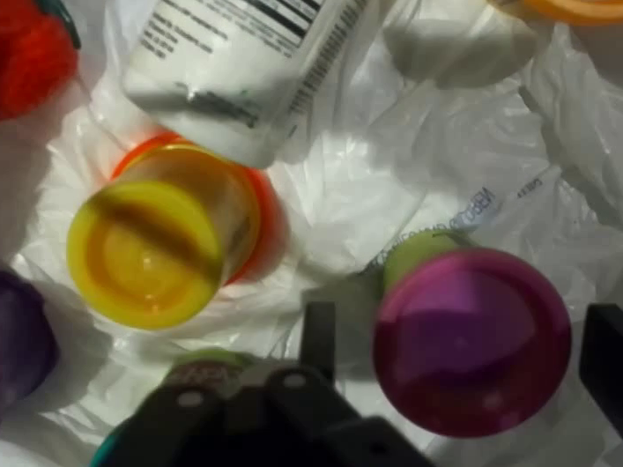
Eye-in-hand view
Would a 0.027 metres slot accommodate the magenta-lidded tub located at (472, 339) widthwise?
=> no
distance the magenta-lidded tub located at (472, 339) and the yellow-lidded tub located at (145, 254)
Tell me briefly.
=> ~0.09 metres
